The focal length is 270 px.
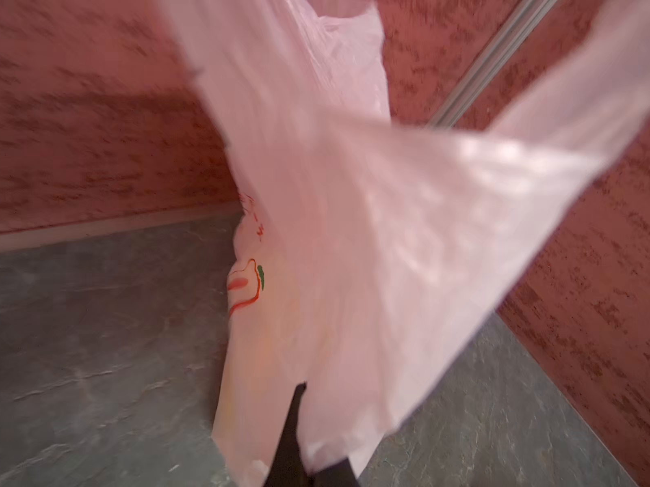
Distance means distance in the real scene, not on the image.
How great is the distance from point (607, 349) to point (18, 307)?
2.504 ft

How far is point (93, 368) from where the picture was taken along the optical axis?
0.208 metres

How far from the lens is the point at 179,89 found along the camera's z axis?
0.233 m

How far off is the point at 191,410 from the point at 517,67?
647mm

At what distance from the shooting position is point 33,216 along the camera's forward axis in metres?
0.241

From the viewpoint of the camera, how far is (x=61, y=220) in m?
0.254

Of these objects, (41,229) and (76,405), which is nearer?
(76,405)

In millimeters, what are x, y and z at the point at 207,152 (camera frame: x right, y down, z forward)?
(-132, -96, 302)

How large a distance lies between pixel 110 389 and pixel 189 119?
0.750ft

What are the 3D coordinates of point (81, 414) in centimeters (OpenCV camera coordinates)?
(-17.8, 11.7, 19.1)

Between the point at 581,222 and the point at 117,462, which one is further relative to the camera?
the point at 581,222

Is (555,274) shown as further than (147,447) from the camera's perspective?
Yes

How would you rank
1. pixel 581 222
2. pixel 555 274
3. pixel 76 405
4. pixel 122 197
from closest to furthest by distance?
pixel 76 405 < pixel 122 197 < pixel 581 222 < pixel 555 274

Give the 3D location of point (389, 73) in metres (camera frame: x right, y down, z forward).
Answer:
(0.088, -0.218, 0.381)

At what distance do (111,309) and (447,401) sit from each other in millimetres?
382

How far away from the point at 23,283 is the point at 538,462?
1.932 feet

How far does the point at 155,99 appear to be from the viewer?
0.745ft

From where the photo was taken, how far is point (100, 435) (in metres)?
0.190

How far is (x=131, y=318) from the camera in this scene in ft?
0.783

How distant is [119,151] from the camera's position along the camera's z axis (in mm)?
244

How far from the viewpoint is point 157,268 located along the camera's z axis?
10.78 inches

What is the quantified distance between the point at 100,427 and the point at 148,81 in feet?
0.822

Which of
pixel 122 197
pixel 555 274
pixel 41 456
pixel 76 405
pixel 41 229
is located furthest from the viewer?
pixel 555 274
